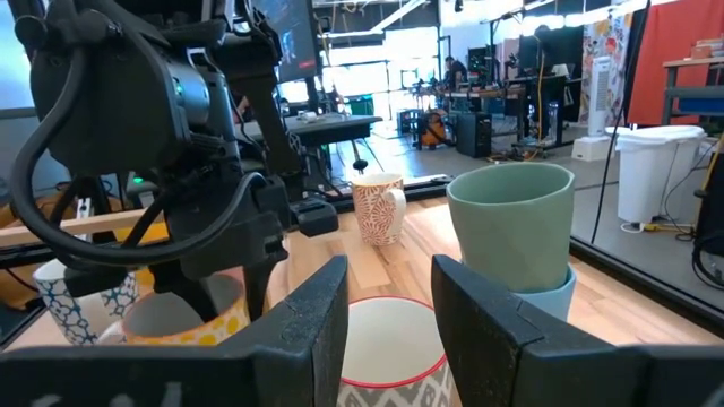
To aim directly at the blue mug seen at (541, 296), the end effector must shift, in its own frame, down.
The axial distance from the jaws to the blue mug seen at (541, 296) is 5.3 inches.
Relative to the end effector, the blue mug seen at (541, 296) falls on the right.
